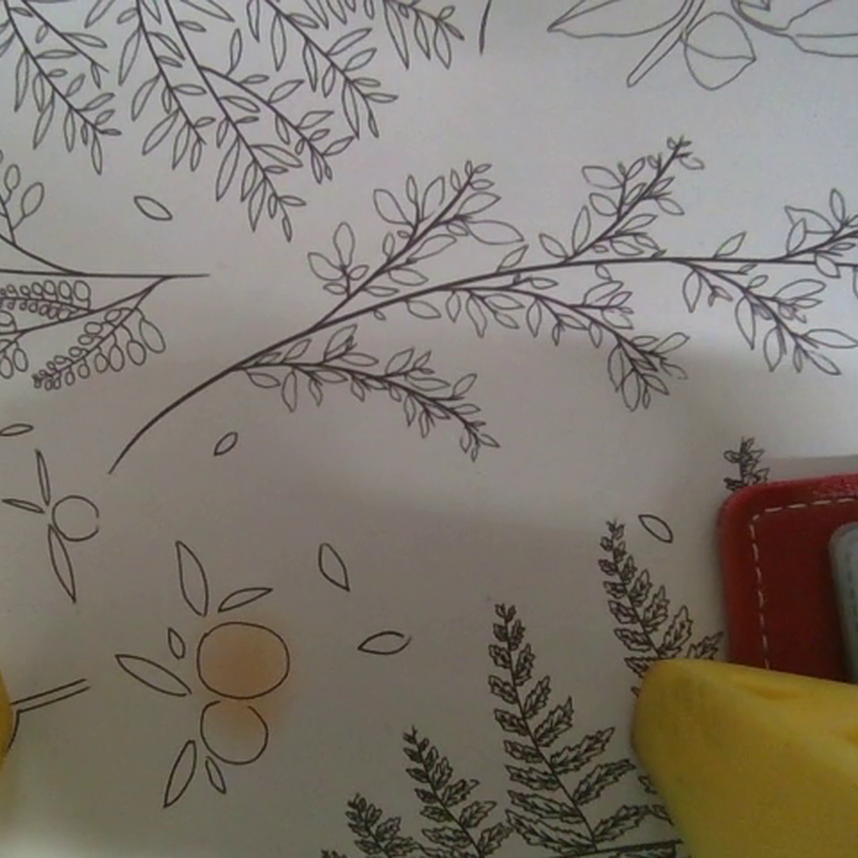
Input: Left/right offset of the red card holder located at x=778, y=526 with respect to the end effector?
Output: 2.1 in right
